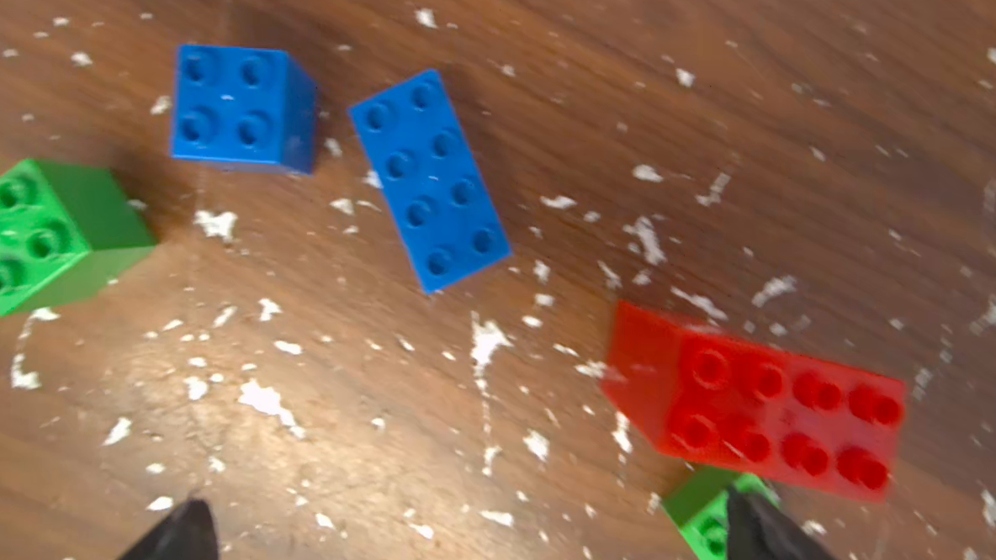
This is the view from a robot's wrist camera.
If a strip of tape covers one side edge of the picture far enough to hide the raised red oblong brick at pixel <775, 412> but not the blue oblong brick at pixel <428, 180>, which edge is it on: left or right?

right

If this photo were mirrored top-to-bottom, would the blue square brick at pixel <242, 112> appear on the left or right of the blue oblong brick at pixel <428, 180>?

left

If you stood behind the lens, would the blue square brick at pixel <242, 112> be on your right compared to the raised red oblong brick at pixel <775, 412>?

no

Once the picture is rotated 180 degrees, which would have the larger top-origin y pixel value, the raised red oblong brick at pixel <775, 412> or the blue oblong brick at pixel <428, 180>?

the blue oblong brick

